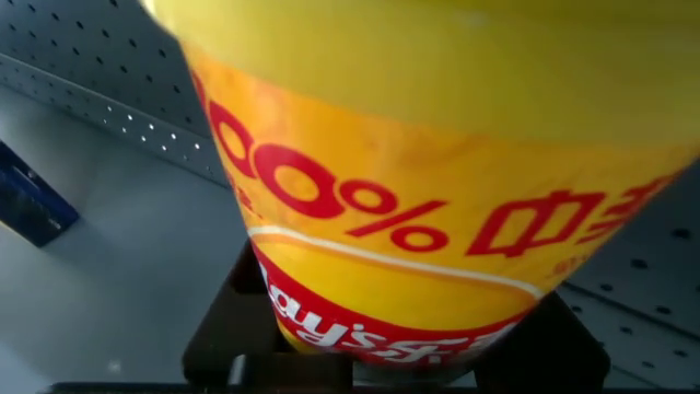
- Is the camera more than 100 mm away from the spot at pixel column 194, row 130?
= yes
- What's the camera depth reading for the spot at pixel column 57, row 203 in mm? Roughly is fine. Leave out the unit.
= 275
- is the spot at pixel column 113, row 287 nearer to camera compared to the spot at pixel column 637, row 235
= no
